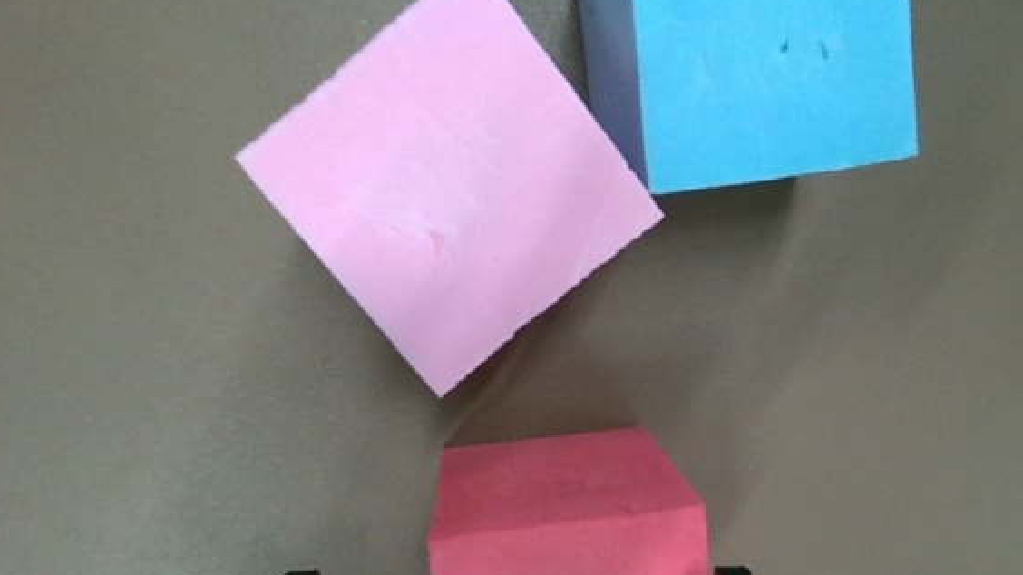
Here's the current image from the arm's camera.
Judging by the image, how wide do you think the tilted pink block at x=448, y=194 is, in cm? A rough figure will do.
About 6 cm.
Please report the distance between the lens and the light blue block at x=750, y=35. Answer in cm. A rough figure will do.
About 14 cm.
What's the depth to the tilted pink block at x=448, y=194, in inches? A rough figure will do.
About 5 in.
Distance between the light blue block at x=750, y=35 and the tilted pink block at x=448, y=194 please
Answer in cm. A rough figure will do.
About 7 cm.
